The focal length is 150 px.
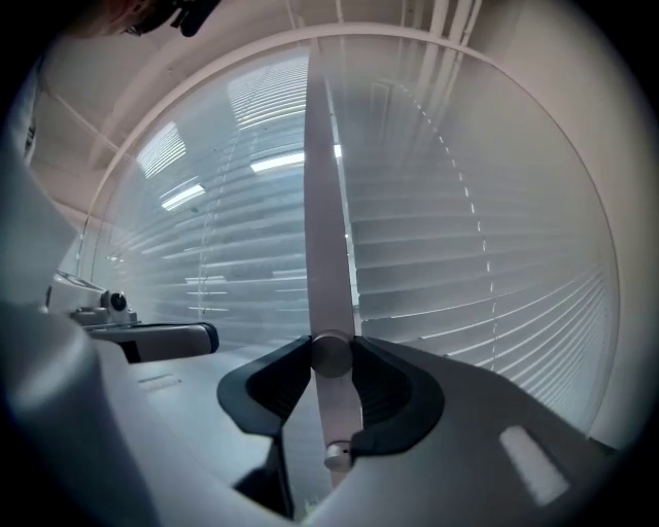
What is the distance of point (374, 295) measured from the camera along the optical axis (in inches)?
5.78

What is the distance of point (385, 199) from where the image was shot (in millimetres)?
166

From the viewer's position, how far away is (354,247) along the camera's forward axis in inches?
6.20

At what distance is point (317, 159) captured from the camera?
123 mm

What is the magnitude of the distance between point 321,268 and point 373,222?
0.087m

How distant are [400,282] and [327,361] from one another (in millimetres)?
100

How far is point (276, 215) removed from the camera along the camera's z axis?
18.3 centimetres

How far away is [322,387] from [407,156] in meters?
0.271

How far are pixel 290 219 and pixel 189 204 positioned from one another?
20.8cm

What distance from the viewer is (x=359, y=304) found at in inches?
5.76

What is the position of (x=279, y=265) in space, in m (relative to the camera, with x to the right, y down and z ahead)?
(-0.057, 0.005, 0.172)

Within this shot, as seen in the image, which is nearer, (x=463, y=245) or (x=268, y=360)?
(x=268, y=360)

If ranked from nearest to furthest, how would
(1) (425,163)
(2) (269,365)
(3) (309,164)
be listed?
(2) (269,365) < (3) (309,164) < (1) (425,163)

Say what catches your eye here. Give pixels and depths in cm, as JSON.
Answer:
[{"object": "wand", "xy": [211, 235], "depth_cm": 19.1}]

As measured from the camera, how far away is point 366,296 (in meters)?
0.147

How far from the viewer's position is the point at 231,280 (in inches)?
6.88

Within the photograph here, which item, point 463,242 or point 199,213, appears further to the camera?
point 199,213

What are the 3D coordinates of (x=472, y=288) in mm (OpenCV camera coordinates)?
(159, 31, 137)
